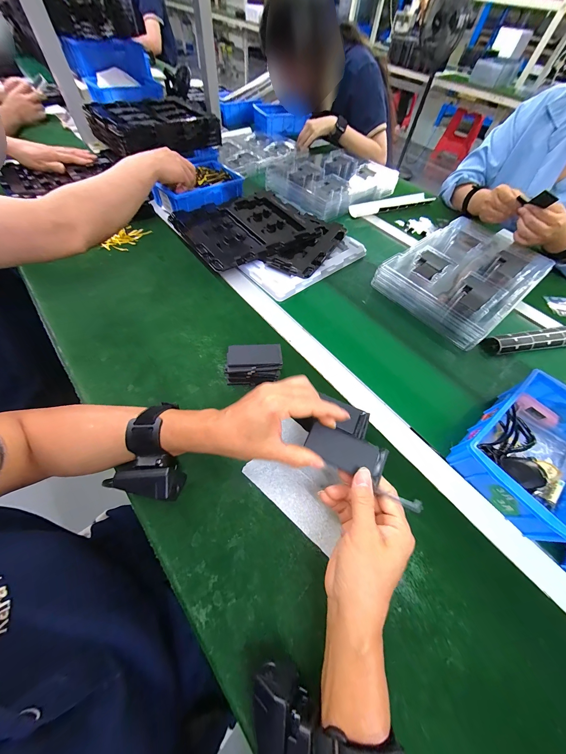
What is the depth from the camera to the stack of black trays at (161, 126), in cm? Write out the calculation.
Edges: (90, 126), (220, 126)
Real span across the view ~ 34.0 cm
Apparent span = 220 - 90 = 130 px
Focal length ~ 250 px
Distance from the camera = focal length * real span / apparent span = 250 * 34.0 / 130 = 65.4 cm
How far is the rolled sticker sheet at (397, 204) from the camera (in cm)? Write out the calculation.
Edges: (348, 213), (434, 196)
Real span across the view ~ 25.2 cm
Apparent span = sqrt((434 - 348)**2 + (213 - 196)**2) = 88 px
Distance from the camera = focal length * real span / apparent span = 250 * 25.2 / 88 = 71.6 cm
